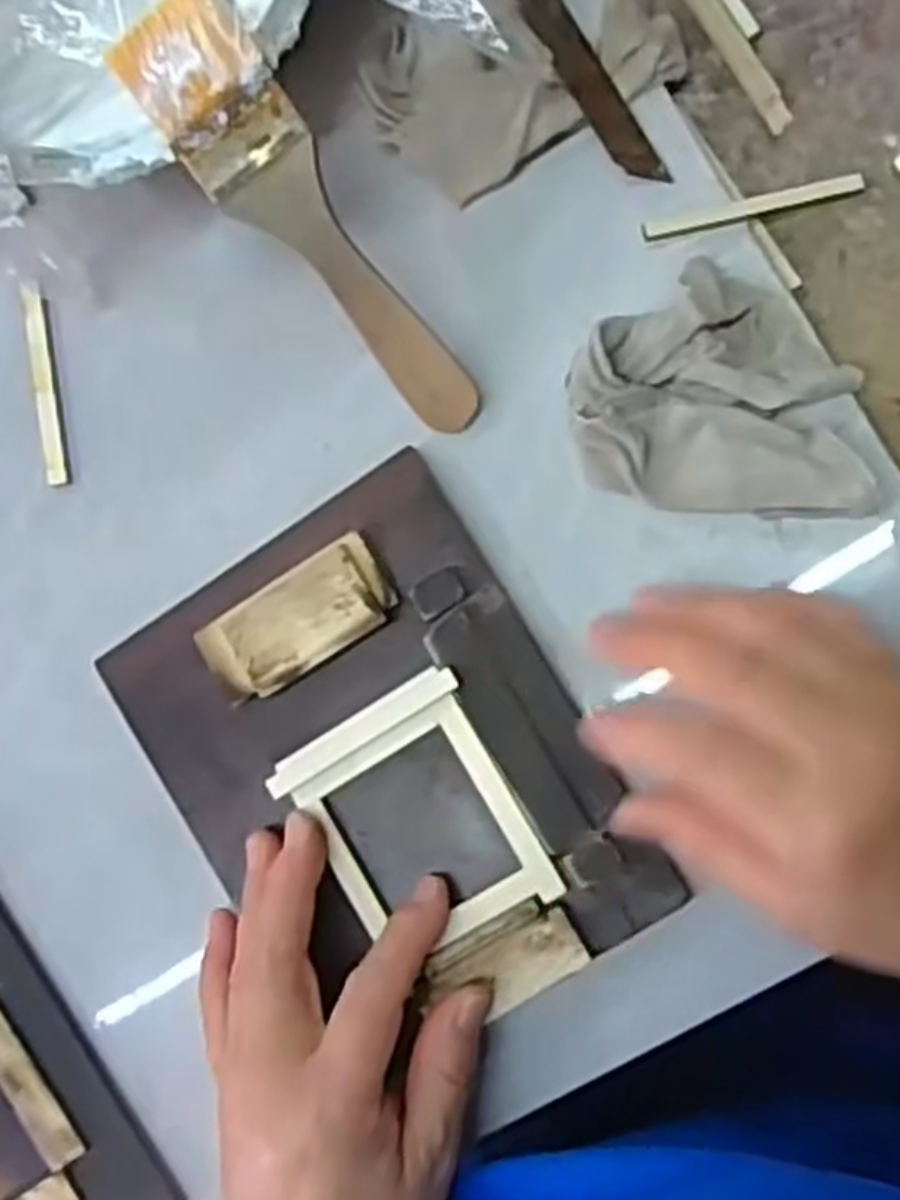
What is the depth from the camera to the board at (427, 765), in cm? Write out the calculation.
Edges: (240, 558), (515, 1008)
Actual size parallel to the image plane ≈ 18.8 cm
Size in the image = √((515 − 240)² + (1008 − 558)²) = 527 px
Focal length ≈ 1070 px
Depth = focal length × actual size / size in the image = 1070 × 18.8 / 527 = 38.2 cm
